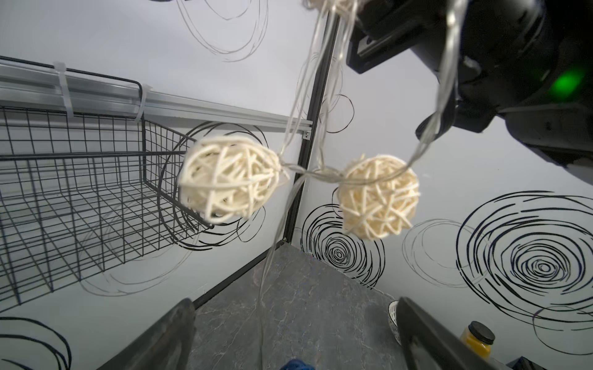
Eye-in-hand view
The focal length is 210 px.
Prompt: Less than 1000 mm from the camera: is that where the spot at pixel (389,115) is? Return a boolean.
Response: true

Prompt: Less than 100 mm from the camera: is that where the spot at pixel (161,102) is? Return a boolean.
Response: false

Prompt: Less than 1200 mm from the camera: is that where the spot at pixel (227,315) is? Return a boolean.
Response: true

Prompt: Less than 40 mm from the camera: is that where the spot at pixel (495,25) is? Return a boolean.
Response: false

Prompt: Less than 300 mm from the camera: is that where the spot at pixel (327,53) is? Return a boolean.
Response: false

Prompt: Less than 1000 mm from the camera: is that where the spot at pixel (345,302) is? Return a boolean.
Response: true

